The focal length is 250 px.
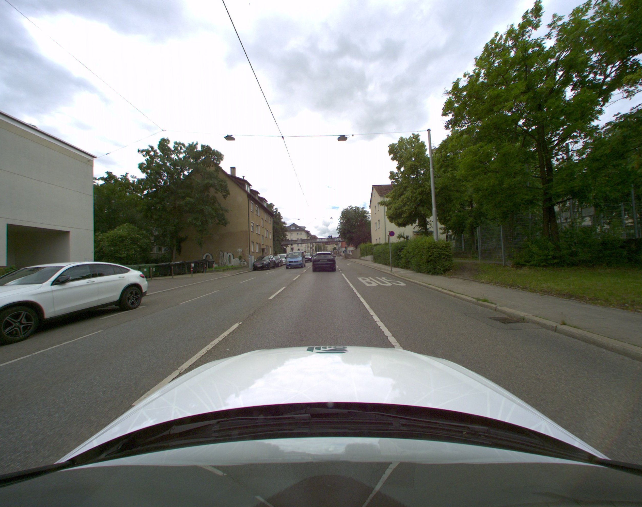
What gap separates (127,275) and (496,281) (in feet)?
42.7

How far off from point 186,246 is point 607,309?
37.0m

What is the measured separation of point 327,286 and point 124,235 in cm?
2764

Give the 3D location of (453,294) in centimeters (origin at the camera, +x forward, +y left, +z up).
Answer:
(829, -447, -136)

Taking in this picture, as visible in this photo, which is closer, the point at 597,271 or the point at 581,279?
the point at 581,279

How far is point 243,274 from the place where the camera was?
2336 cm

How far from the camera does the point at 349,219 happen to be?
6060 centimetres

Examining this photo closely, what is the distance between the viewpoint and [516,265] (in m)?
11.5

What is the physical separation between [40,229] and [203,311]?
1750 cm

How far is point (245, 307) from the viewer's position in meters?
7.13

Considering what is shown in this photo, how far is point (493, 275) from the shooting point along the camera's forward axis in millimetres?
10355

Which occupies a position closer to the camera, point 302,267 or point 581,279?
point 581,279

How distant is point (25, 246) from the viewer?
17.7 meters

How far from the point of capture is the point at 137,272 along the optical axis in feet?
27.7

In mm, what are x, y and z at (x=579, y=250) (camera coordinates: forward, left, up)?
(10048, -10658, 99)

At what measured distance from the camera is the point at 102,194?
3142 cm

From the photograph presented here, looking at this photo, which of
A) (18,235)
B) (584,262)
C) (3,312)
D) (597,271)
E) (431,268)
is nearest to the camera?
(3,312)

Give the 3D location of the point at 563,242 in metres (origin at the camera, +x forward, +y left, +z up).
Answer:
(10.39, -10.33, 0.47)

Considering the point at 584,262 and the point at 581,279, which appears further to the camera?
the point at 584,262

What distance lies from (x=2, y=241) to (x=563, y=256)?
28.5 m

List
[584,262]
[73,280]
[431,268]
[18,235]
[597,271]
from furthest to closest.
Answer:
[18,235]
[431,268]
[584,262]
[597,271]
[73,280]

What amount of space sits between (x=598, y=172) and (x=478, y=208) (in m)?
8.67

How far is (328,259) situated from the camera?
19.8m
